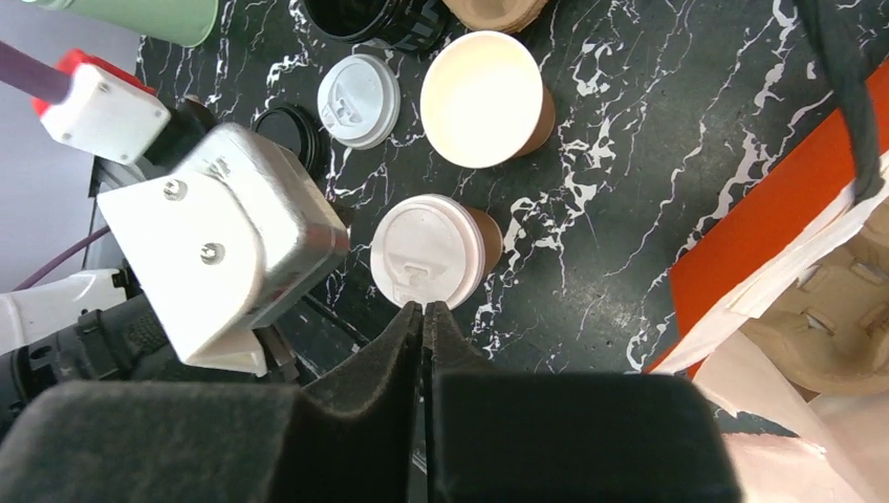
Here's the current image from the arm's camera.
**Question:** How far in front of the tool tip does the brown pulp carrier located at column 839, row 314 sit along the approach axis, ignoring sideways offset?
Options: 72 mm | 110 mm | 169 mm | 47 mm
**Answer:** 72 mm

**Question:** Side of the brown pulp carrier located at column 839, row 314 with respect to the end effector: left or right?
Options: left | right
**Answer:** right

